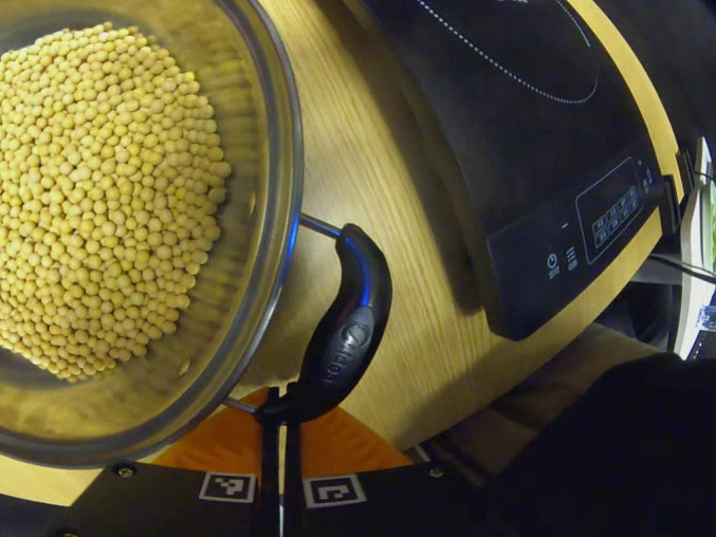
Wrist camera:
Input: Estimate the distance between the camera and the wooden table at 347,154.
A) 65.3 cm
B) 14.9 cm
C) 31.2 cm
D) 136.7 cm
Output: B) 14.9 cm
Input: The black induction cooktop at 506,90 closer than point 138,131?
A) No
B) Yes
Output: A) No
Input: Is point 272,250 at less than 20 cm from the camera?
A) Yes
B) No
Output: A) Yes
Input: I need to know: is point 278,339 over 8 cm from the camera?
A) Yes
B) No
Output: A) Yes
